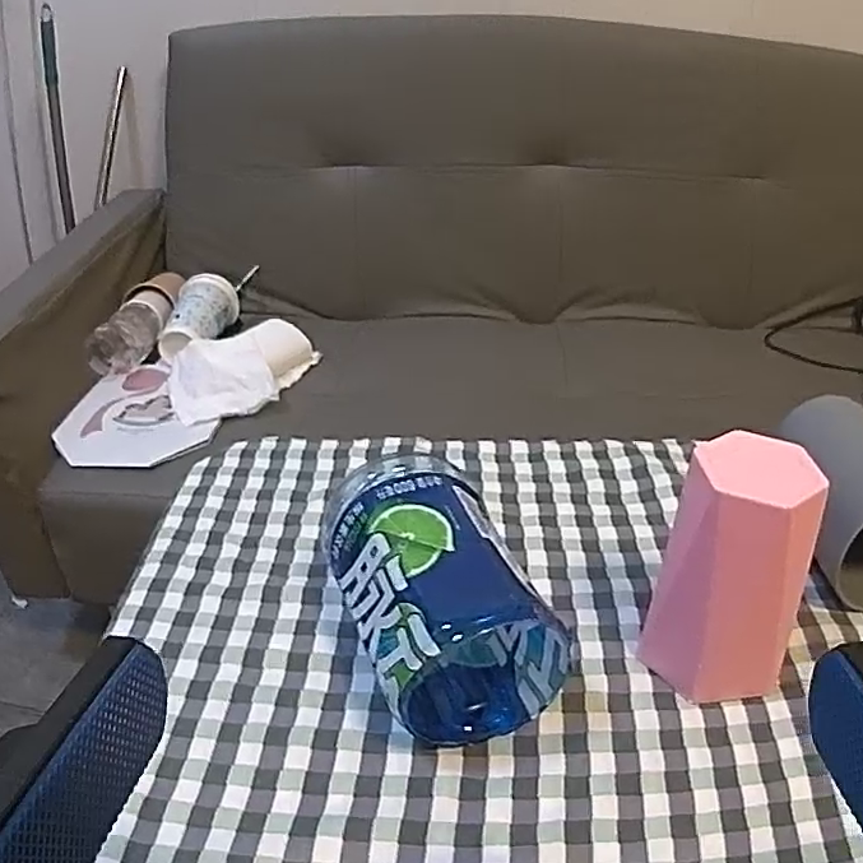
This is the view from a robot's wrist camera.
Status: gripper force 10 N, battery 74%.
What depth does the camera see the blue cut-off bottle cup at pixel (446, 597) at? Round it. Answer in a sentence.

In this image, the depth of the blue cut-off bottle cup at pixel (446, 597) is roughly 26 centimeters.

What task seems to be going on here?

A gripper seems to be getting ready to handle the cup-like objects on the table.

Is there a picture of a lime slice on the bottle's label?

Yes, a green lime slice is printed on the label.

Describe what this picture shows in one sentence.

A cut-off blue plastic bottle, a pink faceted object and a grey cylinder rest on a checkered cloth in front of a grey-brown sofa with some cups and paper items on it.

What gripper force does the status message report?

10 N

